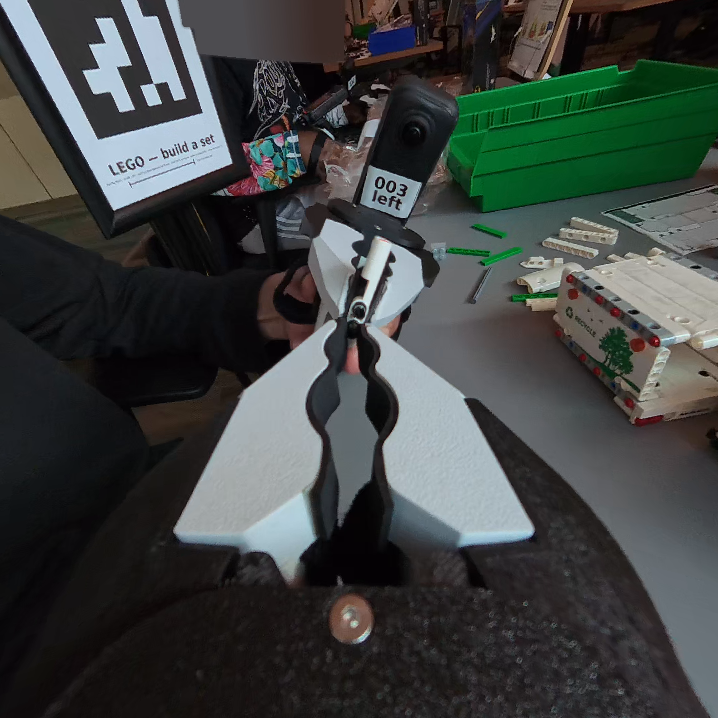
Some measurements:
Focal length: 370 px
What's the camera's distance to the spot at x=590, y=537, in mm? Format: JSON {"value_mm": 63}
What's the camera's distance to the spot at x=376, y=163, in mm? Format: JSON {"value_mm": 253}
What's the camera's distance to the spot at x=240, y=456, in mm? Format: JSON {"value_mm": 78}
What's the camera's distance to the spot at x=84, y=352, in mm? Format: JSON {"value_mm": 388}
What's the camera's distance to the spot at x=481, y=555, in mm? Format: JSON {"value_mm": 60}
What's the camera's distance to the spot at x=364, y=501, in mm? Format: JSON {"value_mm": 220}
